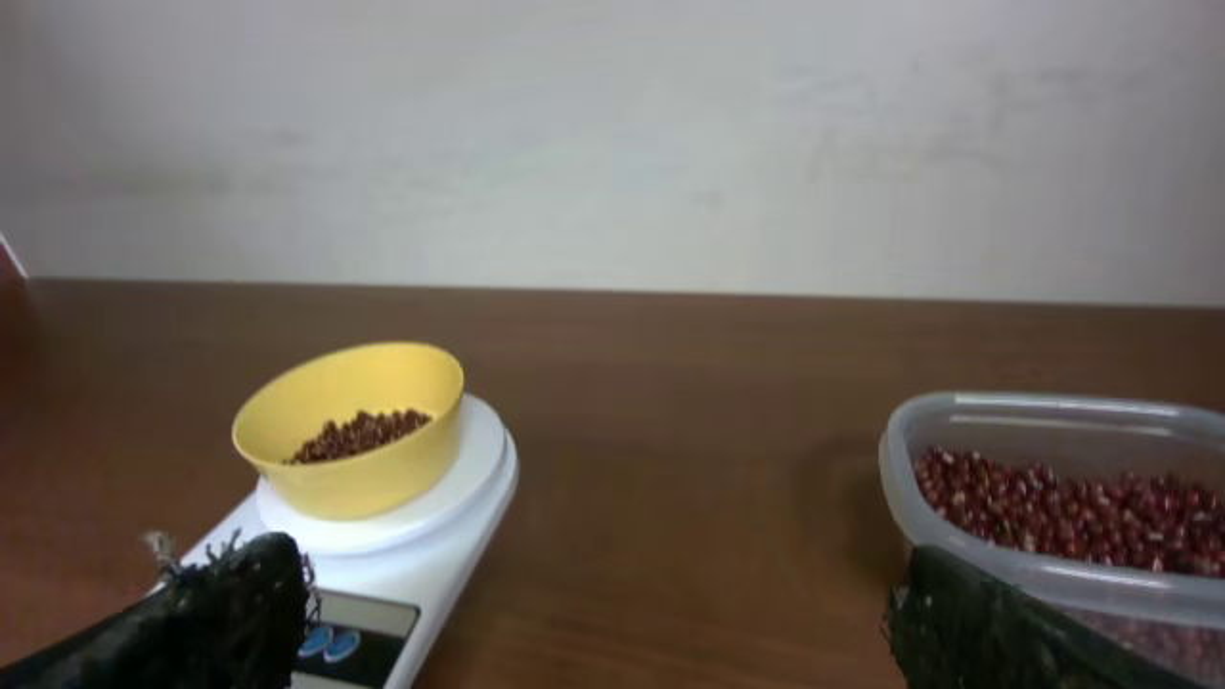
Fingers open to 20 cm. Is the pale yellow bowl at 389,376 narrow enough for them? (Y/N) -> Y
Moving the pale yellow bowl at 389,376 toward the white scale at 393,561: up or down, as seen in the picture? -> Down
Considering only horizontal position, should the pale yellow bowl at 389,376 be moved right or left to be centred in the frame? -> Right
